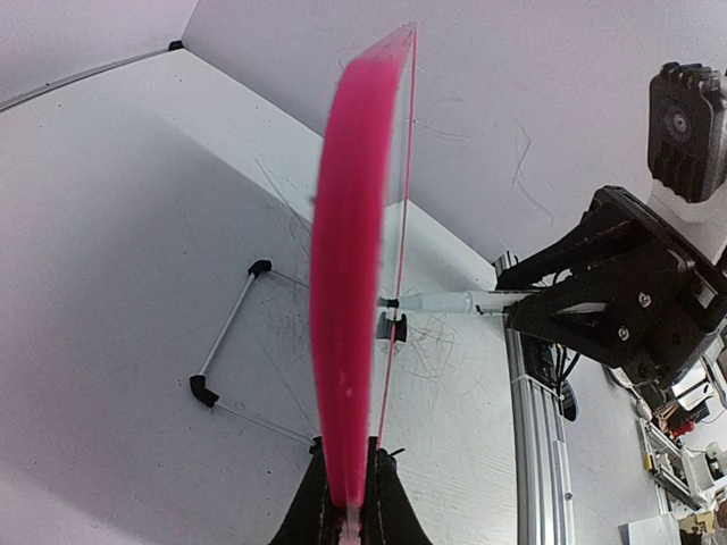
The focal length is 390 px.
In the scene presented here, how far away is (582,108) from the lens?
53.9cm

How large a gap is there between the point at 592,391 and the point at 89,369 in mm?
794

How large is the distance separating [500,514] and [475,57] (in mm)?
633

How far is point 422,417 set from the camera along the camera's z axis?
365 mm

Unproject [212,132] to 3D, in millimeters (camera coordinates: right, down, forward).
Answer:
(-187, -177, 471)

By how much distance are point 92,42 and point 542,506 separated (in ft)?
2.728

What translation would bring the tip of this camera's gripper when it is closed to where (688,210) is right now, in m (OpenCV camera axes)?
(0.149, -0.076, 0.032)

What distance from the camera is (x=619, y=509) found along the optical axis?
44.7 cm

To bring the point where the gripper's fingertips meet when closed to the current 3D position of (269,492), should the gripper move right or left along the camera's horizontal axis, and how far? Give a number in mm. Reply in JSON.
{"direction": "left", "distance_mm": 60}

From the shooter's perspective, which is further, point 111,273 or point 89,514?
point 111,273

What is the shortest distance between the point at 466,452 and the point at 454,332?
170mm

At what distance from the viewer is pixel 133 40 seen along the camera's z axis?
0.473 m

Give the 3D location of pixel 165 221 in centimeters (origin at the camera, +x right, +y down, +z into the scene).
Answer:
(-18.0, -4.1, 33.8)

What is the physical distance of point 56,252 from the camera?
24.8cm

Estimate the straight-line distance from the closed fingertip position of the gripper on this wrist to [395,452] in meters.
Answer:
0.256

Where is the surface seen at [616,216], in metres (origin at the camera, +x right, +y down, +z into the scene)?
(0.129, -0.024, 0.160)

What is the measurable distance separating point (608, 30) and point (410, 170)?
0.438 m

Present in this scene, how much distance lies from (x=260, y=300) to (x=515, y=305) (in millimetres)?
252

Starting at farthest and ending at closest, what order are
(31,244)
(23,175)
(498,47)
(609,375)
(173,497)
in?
(609,375) > (498,47) > (23,175) > (31,244) > (173,497)

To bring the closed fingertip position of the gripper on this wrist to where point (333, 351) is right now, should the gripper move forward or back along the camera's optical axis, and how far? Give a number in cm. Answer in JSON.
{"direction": "back", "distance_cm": 5.1}

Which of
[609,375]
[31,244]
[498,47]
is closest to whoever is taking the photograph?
[31,244]

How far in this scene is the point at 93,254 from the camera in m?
0.271

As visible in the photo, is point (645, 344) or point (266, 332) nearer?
point (645, 344)

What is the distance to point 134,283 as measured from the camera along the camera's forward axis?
0.920ft

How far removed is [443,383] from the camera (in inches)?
16.39

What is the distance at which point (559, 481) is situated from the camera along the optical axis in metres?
0.394

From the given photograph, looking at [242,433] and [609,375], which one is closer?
[242,433]
